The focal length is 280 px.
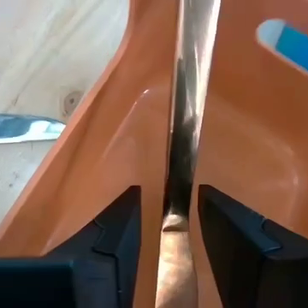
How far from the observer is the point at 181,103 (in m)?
0.10

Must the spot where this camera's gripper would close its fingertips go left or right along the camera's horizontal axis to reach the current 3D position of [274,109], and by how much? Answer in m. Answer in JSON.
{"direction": "right", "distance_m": 0.057}

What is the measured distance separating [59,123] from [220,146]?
9.4cm

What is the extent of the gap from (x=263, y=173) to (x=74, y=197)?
111 millimetres

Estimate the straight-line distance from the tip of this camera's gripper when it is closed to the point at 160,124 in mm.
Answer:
65

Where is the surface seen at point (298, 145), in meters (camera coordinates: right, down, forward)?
(0.084, -0.005, 0.164)

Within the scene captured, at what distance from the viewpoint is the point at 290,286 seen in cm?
5.3

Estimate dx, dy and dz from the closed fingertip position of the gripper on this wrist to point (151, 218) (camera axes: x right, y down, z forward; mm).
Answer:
(-10, 17, 42)

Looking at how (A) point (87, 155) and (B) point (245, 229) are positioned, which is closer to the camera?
(B) point (245, 229)

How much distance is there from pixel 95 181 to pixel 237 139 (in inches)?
3.43

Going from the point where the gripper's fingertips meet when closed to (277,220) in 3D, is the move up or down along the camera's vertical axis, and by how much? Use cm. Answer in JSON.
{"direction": "down", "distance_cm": 2.1}

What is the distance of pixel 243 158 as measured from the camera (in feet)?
0.55

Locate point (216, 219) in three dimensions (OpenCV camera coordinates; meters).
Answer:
(0.020, 0.020, 0.087)

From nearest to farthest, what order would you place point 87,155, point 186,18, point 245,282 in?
1. point 245,282
2. point 186,18
3. point 87,155

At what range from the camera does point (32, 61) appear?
0.16 metres

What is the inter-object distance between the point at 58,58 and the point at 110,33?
0.04 m

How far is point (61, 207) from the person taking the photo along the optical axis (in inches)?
5.51

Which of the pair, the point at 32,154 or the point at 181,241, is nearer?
the point at 181,241

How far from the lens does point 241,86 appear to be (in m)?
0.15

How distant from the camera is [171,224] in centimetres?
10.5

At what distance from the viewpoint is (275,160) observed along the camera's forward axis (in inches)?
6.70

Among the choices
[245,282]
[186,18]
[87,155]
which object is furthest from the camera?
[87,155]

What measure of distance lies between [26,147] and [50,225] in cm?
4.5

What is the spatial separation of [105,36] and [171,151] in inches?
4.22

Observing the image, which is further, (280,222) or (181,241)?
(280,222)

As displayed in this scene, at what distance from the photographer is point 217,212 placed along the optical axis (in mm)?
86

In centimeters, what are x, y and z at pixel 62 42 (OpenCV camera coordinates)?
(-5.5, -6.7, 16.6)
